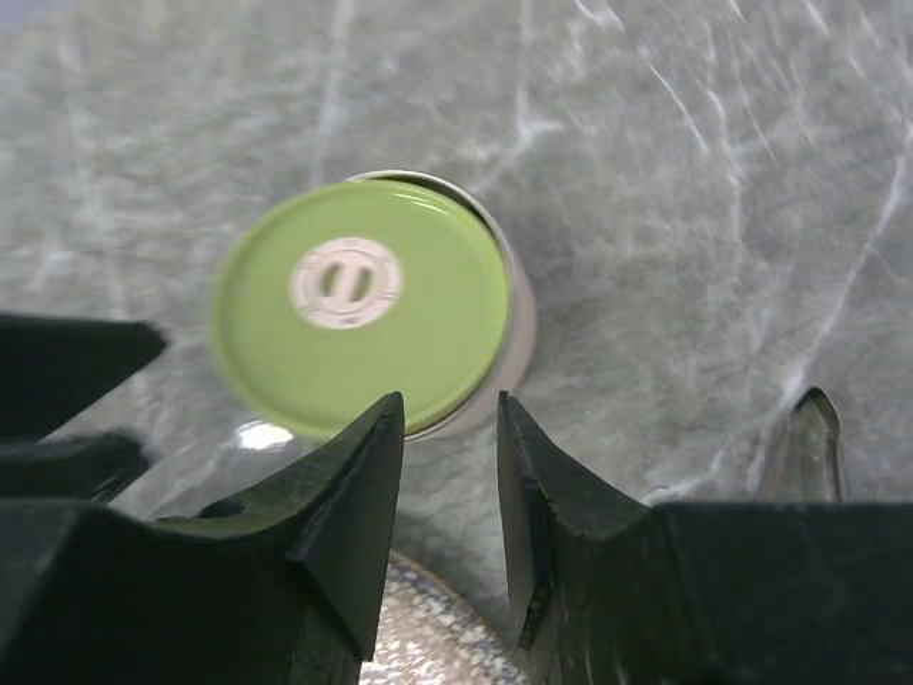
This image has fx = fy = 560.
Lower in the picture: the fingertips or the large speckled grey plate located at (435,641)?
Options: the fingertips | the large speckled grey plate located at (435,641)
the large speckled grey plate located at (435,641)

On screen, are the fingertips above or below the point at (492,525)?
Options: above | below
above

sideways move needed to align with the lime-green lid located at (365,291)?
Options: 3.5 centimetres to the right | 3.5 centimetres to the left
3.5 centimetres to the left

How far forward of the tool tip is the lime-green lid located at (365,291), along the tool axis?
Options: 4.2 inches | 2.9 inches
2.9 inches

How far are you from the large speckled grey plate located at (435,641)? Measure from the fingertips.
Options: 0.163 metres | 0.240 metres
0.163 metres

